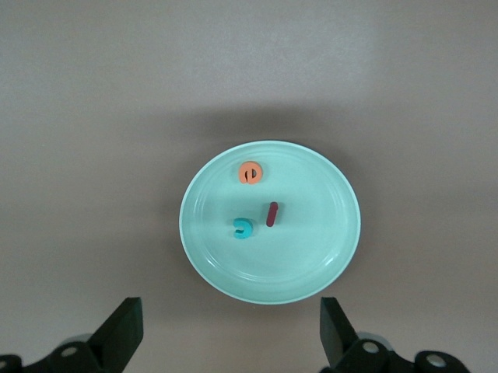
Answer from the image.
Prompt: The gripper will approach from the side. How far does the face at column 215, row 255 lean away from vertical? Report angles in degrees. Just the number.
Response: 64

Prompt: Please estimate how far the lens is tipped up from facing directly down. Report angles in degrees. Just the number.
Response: 18

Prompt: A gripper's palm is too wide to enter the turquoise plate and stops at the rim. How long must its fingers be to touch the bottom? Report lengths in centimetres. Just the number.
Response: 2.2

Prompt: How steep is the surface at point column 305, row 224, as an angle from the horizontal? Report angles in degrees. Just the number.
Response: 2

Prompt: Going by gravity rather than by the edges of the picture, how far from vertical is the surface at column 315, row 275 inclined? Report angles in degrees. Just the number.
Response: 54

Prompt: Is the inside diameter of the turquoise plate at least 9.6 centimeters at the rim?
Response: yes

